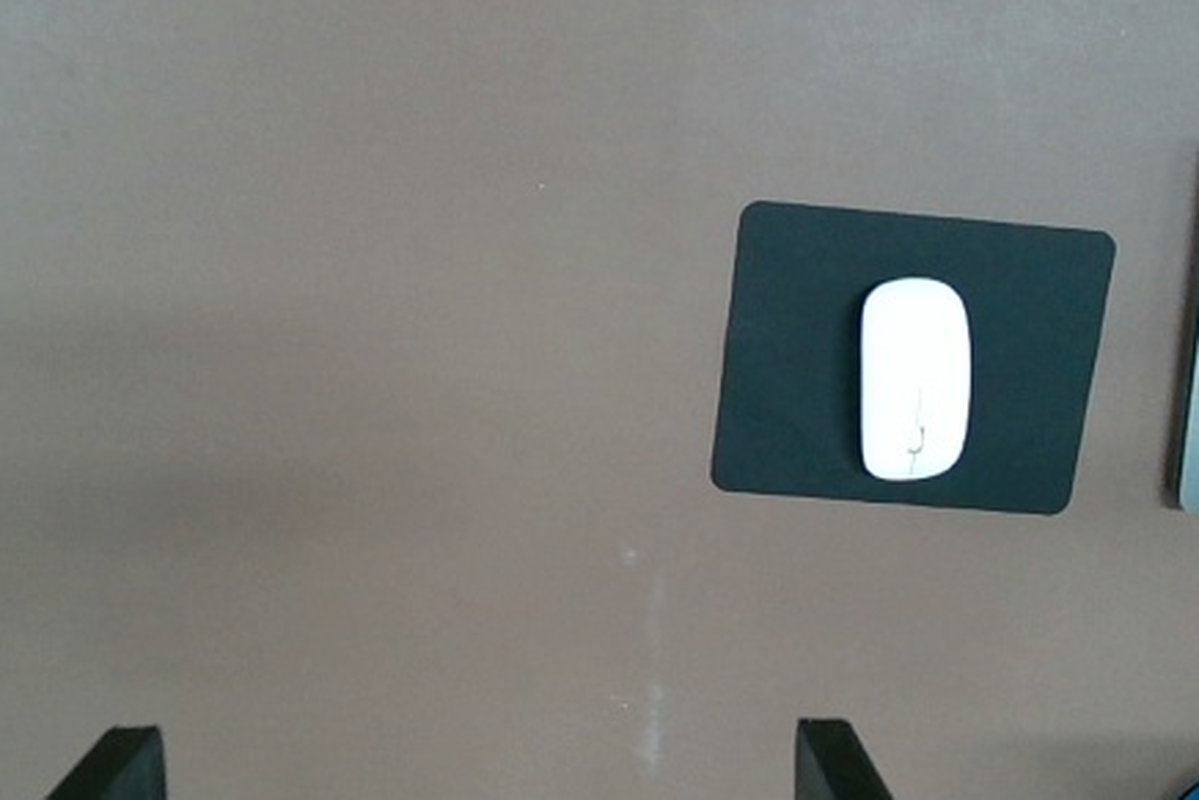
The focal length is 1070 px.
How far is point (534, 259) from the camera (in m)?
0.572
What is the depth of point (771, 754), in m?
0.631
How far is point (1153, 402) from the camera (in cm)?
59.4
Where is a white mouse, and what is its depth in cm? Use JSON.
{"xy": [914, 314], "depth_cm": 56.5}
